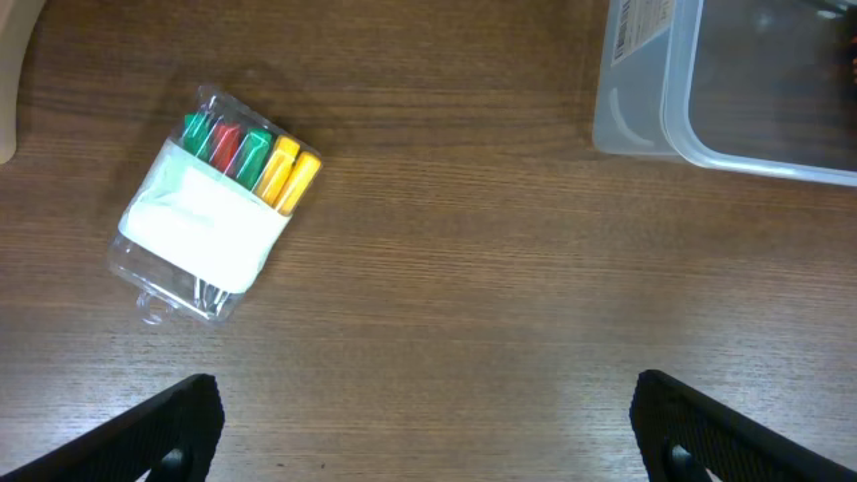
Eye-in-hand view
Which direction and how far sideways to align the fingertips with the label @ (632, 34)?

Right by 9.9 cm.

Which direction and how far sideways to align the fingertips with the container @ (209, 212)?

Left by 10.9 cm.

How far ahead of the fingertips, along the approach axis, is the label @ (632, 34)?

16.3 cm.

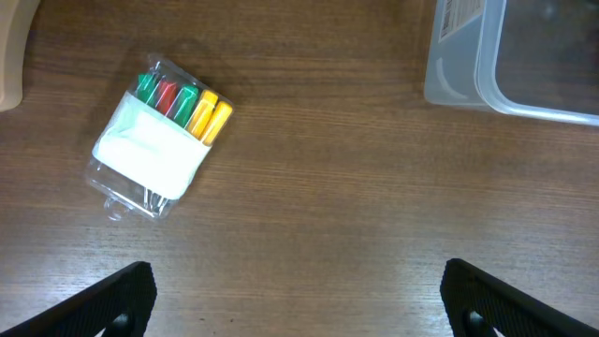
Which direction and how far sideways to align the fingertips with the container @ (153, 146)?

Left by 10.5 cm.

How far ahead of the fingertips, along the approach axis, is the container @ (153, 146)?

13.1 cm.

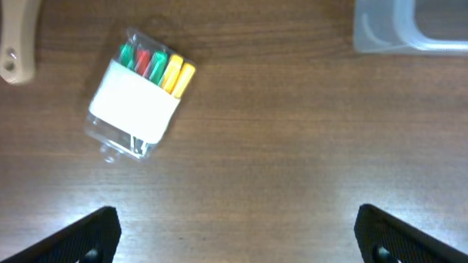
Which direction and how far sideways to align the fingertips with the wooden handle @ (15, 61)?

Left by 21.5 cm.

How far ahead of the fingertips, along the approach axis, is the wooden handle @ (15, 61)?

17.2 cm.

